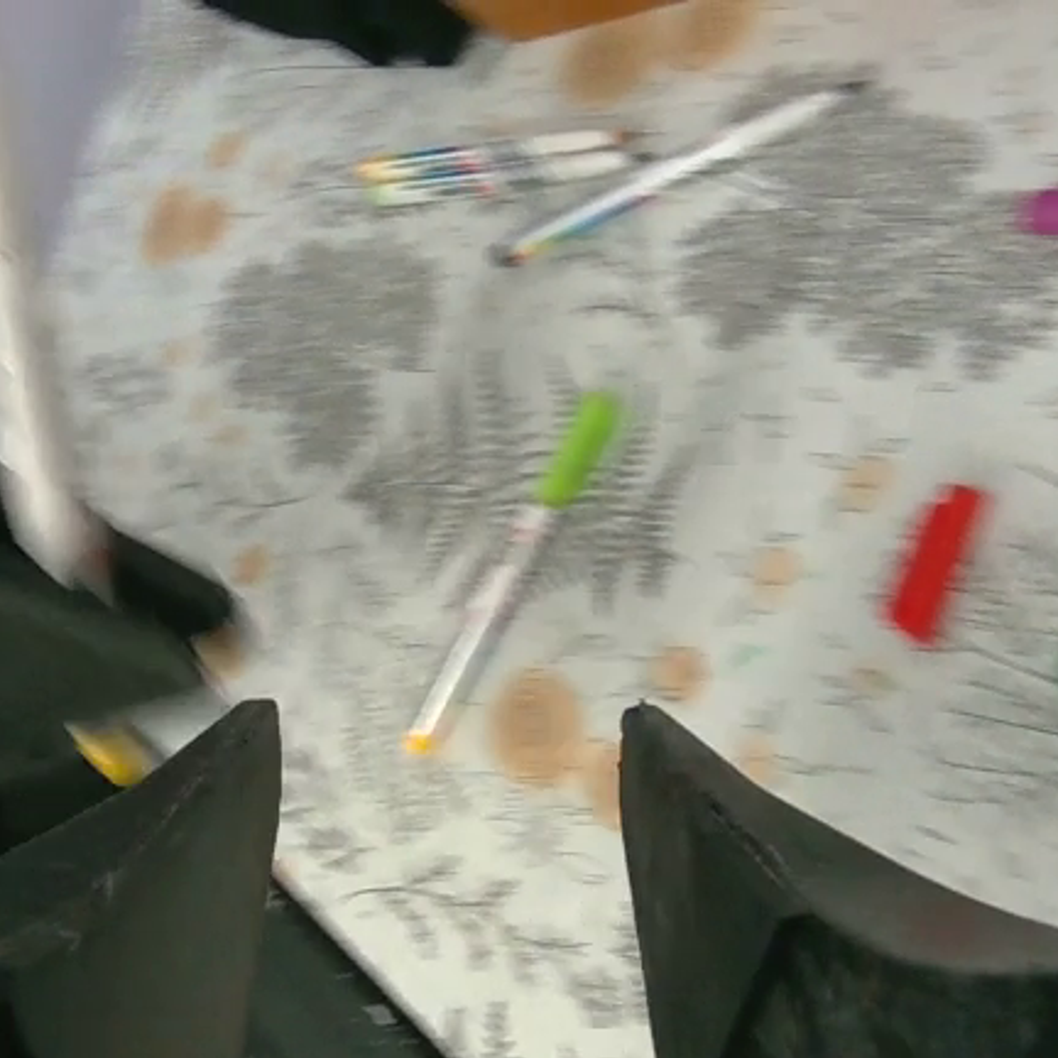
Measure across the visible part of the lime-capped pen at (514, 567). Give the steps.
True size ~ 14.5 cm
Opposite edges: (412, 751), (609, 396)
Size in the image = sqrt((609 - 412)**2 + (751 - 396)**2) = 406 px
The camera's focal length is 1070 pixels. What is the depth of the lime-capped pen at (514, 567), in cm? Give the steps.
Depth = focal length * true size / size in the image = 1070 * 14.5 / 406 = 38.2 cm
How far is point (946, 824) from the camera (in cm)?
26.9
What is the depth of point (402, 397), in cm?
42.3
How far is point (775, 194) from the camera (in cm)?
32.5
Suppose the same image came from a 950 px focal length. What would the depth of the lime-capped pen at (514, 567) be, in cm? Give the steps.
Depth = focal length * true size / size in the image = 950 * 14.5 / 406 = 33.9 cm
